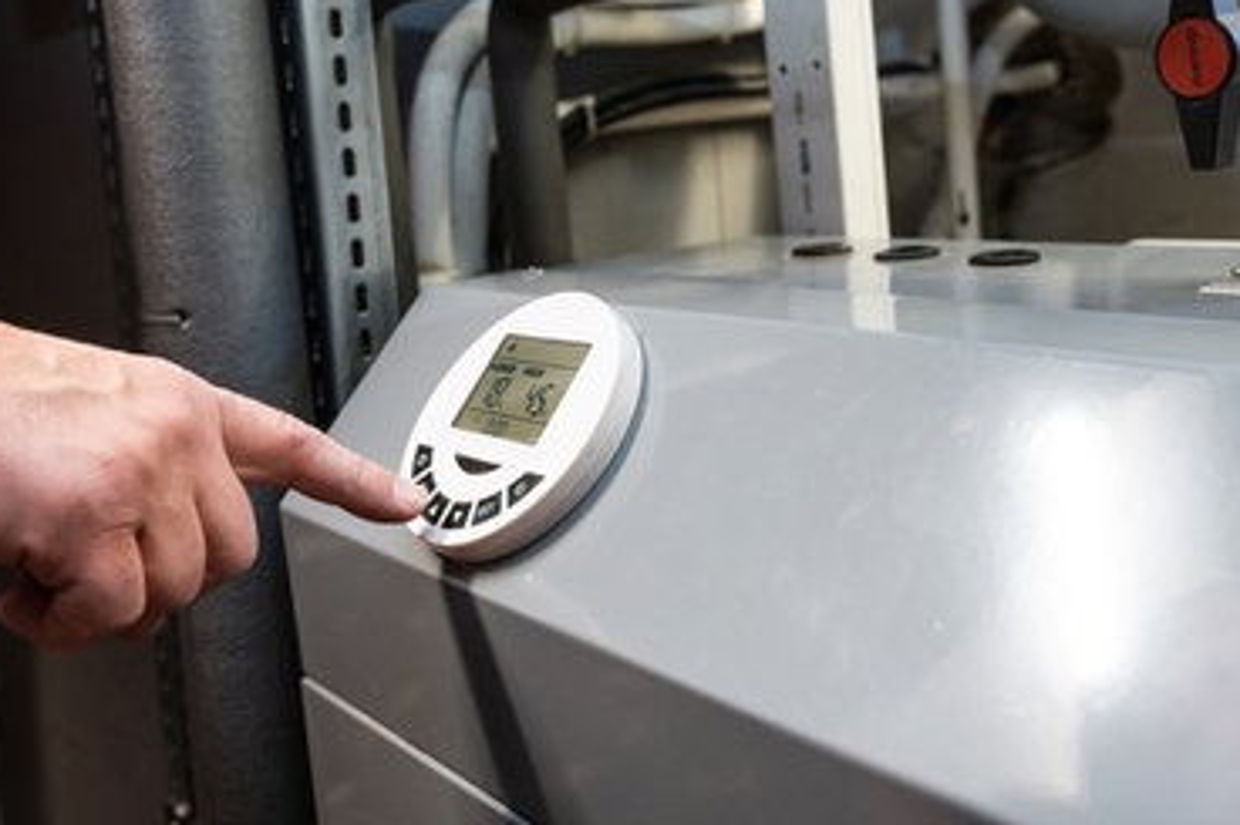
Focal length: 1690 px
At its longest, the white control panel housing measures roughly 12 cm.
